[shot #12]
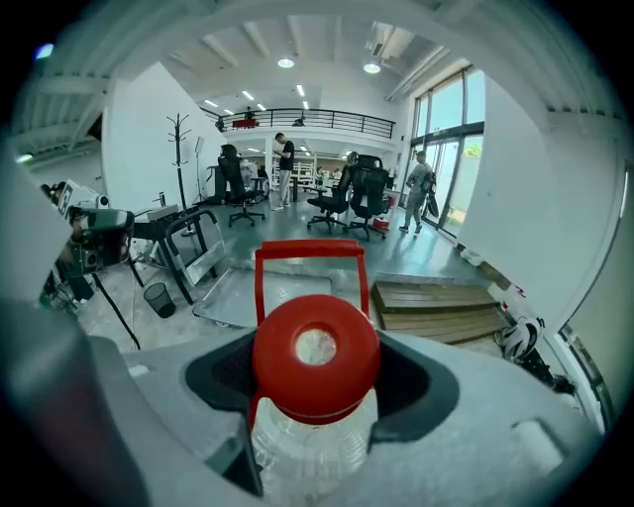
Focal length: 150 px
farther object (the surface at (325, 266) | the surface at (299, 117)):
surface at (299, 117)
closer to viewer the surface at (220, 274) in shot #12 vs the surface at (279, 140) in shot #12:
surface at (220, 274) in shot #12
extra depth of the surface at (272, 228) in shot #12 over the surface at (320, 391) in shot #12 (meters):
1.99
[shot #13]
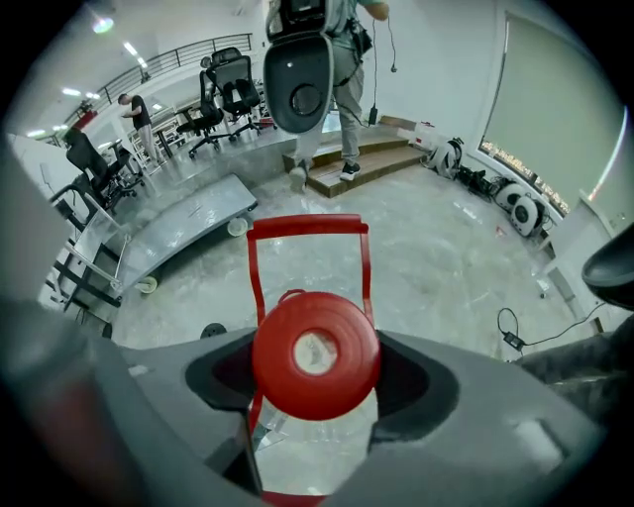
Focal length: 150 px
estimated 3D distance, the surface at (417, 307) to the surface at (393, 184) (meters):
0.90
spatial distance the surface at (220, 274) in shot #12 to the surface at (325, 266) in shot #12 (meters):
1.12
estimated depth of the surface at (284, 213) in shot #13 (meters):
0.87
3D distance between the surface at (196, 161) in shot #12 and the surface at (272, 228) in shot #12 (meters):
2.89
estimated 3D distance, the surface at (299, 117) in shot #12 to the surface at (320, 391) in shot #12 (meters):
6.72
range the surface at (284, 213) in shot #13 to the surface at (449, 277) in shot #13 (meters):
0.94
